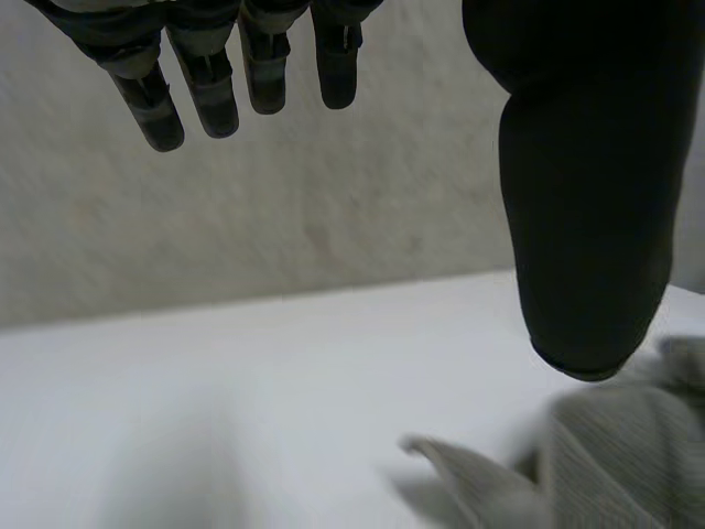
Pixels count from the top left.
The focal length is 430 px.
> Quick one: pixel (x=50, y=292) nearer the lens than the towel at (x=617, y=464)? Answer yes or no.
No
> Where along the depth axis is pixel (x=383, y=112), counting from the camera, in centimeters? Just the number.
70.1
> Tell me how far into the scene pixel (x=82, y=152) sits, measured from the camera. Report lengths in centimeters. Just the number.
57.8
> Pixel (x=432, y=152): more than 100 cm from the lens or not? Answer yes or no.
No
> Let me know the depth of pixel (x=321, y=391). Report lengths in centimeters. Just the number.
48.5
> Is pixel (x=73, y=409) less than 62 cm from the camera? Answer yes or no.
Yes
